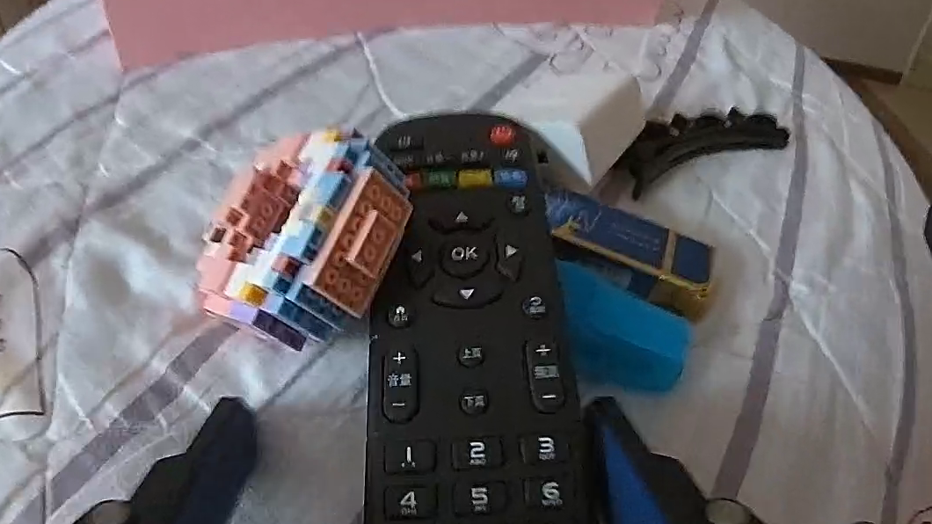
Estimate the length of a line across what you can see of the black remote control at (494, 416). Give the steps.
Real span ≈ 4.1 cm
Opposite edges: (368, 428), (579, 409)
Span in pixels = √((579 - 368)² + (428 - 409)²) = 212 px
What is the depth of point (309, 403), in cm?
11.8
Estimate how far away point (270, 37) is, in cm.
22.4
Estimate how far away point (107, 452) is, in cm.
10.6
